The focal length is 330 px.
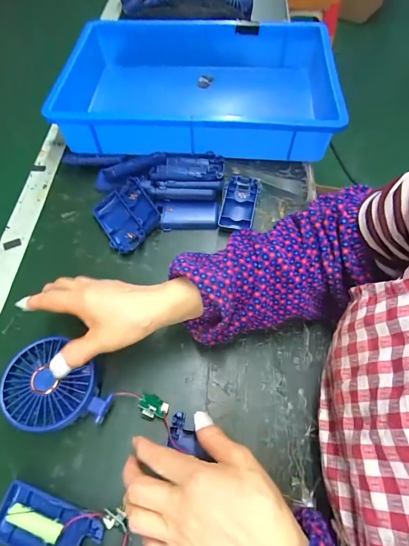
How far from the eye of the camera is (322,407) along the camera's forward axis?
299 mm

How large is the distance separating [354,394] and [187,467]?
0.447 ft

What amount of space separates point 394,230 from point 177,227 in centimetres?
27.2

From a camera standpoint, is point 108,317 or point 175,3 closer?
point 108,317

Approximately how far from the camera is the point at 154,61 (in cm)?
64.4

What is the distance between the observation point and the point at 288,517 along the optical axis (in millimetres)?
233

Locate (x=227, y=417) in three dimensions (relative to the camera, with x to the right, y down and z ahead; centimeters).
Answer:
(2.4, 14.8, 34.2)

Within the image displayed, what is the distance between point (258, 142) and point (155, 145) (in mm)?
154

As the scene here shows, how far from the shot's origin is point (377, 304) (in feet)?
0.828

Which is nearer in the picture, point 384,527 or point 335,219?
point 384,527

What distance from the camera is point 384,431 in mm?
208

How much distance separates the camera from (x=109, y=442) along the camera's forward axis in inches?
12.92

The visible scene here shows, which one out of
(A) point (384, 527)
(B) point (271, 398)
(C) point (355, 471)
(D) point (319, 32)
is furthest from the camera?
(D) point (319, 32)

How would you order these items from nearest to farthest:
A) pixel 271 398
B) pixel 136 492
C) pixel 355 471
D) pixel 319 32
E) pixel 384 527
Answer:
pixel 384 527, pixel 355 471, pixel 136 492, pixel 271 398, pixel 319 32

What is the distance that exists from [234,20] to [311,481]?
721 millimetres

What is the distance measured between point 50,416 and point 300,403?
24.6cm

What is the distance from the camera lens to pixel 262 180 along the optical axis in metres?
0.503

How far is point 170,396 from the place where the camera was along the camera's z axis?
0.350 metres

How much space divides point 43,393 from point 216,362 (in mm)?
174

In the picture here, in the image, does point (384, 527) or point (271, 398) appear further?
point (271, 398)

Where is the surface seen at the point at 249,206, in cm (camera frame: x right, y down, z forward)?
(6.4, -9.5, 47.8)

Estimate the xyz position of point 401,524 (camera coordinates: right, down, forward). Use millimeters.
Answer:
(115, 146, 194)

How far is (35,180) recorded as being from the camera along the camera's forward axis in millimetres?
512
